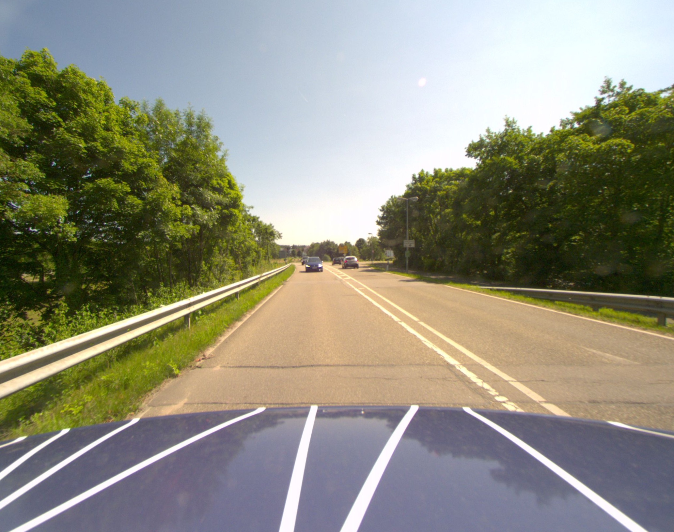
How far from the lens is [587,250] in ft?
49.5

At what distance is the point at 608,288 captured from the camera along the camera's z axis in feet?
46.3

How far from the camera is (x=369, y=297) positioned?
10.9m

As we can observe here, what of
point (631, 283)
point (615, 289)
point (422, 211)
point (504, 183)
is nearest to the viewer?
point (631, 283)

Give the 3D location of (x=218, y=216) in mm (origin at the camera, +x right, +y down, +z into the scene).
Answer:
(-6532, -2694, 15709)

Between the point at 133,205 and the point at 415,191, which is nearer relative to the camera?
the point at 133,205

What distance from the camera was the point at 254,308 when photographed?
9230 millimetres

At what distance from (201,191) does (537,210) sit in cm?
1709

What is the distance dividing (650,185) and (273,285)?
1691 centimetres

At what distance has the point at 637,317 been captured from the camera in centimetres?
764

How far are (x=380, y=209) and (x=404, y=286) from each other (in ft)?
98.8

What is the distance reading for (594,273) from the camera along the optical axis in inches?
574

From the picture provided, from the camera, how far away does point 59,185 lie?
28.9ft

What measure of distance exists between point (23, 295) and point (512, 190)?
22574 mm

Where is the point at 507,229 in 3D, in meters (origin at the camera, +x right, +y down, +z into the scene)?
(11.10, -2.41, 20.51)

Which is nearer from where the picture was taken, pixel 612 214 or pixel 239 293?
pixel 239 293

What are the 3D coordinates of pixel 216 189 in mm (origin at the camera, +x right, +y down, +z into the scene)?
(-6587, -4170, 15548)

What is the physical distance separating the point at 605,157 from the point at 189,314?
1492 centimetres

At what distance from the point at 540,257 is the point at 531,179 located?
14.1 feet

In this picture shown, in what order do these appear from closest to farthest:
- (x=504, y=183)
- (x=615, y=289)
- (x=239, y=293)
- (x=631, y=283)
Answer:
(x=239, y=293) → (x=631, y=283) → (x=615, y=289) → (x=504, y=183)

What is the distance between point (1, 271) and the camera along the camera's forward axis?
38.5 feet

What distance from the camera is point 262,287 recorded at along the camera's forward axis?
43.8ft

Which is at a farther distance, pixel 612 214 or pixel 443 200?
pixel 443 200
